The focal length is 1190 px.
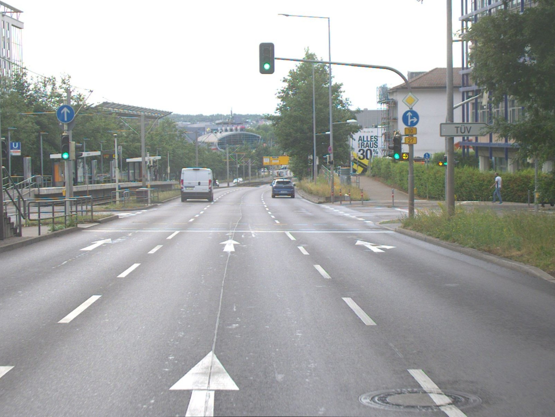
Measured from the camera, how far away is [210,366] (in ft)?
31.7

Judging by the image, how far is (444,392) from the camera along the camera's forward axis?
28.2 feet

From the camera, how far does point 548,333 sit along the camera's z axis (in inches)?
467

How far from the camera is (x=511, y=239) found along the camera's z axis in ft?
76.3

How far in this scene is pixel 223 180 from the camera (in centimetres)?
7748

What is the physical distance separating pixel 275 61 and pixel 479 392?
1267 inches

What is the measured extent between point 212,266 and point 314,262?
209 cm

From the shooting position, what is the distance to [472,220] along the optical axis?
2867 cm

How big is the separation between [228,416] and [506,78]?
14.8 metres

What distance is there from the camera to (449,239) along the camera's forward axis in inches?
1095

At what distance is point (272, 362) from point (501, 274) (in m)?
9.56

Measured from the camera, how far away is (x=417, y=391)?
8626mm

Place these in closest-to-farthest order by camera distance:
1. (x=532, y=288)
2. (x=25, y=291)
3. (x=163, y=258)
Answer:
(x=25, y=291) < (x=532, y=288) < (x=163, y=258)

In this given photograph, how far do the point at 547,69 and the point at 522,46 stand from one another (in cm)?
97

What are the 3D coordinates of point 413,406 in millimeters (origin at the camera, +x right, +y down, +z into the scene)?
(924, 1332, 8095)

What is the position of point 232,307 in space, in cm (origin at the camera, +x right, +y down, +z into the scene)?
(-53, 116, 1413)

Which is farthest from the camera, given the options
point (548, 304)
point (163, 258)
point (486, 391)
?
point (163, 258)

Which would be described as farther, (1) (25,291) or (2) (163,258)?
(2) (163,258)

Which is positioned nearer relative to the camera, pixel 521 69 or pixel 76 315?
pixel 76 315

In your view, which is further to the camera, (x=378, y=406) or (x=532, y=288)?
(x=532, y=288)

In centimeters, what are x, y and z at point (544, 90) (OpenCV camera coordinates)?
(502, -219, 2241)

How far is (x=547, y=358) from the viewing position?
10255mm

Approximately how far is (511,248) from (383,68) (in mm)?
19094
